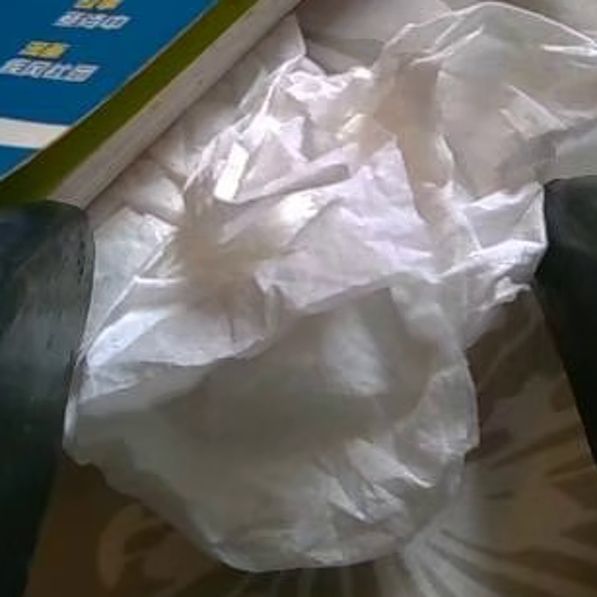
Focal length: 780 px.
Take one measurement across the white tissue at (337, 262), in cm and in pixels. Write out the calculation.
True size ≈ 7.8 cm
Edges: (157, 508), (523, 12)
Size in pixels = √((523 - 157)² + (508 - 12)²) = 616 px
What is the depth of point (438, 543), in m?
0.09
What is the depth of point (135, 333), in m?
0.09
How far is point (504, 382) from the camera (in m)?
0.09
